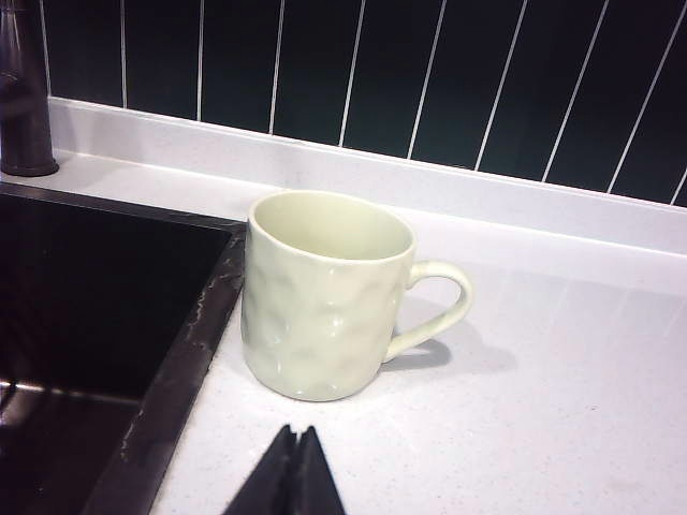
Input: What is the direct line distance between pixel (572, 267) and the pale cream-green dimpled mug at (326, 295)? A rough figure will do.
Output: 14 inches
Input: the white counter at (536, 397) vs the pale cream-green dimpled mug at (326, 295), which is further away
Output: The white counter
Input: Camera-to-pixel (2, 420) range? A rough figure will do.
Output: 17 inches
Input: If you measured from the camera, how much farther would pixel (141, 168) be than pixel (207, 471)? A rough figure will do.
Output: 12 inches
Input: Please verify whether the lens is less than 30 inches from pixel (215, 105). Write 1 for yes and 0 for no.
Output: 1
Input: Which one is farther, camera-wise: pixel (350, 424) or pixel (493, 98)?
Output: Pixel (493, 98)
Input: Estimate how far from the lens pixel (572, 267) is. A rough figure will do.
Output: 20 inches
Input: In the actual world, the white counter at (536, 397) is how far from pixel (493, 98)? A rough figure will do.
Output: 13 inches
